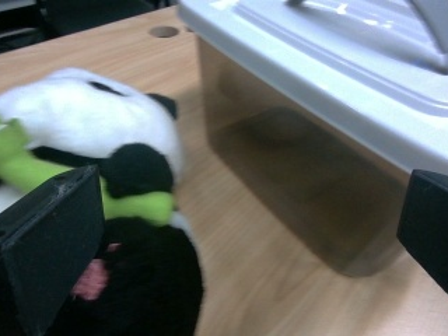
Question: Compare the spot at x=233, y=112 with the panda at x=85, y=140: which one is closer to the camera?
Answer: The panda at x=85, y=140

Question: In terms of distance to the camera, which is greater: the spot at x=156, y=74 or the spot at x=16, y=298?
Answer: The spot at x=156, y=74

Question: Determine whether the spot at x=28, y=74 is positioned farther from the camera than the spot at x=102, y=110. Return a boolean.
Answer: True

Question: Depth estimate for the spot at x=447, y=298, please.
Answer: 20.8 centimetres

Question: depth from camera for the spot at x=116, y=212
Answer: 12.1 centimetres

